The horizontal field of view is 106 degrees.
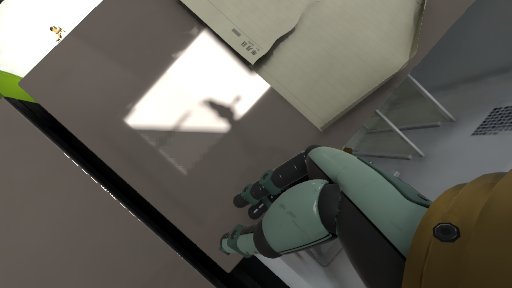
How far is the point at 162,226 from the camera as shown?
0.262 meters

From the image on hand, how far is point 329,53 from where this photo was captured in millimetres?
216

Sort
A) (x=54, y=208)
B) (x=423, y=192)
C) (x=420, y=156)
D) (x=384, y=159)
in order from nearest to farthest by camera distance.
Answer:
(x=54, y=208)
(x=423, y=192)
(x=420, y=156)
(x=384, y=159)

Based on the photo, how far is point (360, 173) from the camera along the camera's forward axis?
0.239ft

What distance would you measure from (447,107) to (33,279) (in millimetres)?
914

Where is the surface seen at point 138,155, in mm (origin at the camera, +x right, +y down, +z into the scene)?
(-131, 13, 218)

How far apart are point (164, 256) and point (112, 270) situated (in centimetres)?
5.8

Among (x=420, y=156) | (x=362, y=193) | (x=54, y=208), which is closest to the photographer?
(x=362, y=193)

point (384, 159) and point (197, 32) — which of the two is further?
point (384, 159)

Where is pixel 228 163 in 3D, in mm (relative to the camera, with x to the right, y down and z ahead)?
(-31, 22, 223)

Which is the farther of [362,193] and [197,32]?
[197,32]

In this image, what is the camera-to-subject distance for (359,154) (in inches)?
29.88

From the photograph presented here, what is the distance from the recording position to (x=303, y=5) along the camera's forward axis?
219 millimetres

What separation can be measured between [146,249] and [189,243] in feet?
0.194

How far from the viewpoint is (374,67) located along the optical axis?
0.692 feet

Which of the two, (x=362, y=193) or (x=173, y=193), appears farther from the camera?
(x=173, y=193)

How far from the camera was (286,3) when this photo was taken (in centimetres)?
22.0

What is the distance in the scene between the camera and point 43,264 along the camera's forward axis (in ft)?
0.694

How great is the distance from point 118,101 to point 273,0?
20.8 centimetres

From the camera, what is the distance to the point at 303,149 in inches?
8.99

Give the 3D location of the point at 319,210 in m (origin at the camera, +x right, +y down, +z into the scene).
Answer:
(0.024, 0.025, 0.074)

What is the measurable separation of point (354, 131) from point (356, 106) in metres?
0.030

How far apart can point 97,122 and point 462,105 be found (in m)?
0.803
